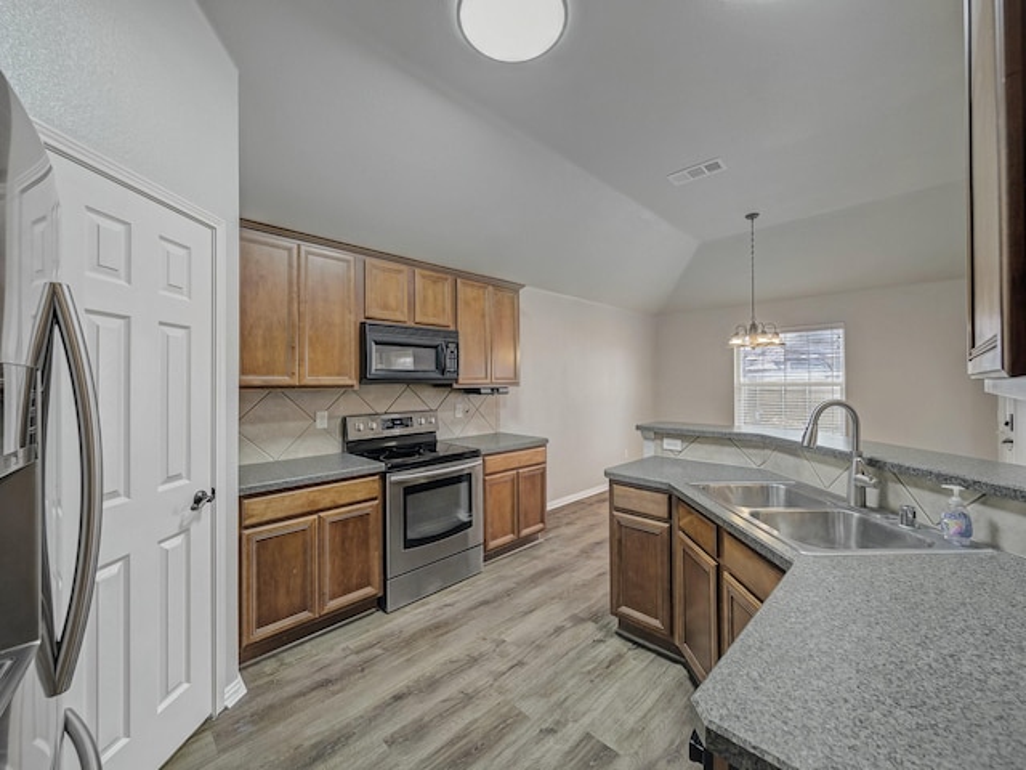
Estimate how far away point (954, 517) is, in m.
1.332
